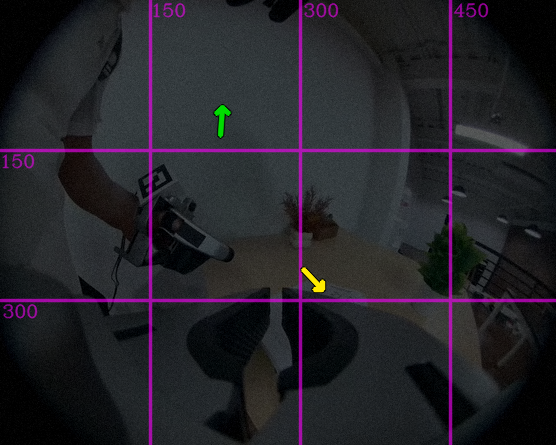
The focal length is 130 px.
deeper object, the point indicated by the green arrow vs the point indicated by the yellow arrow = The point indicated by the green arrow
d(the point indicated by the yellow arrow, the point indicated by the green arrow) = 73 centimeters
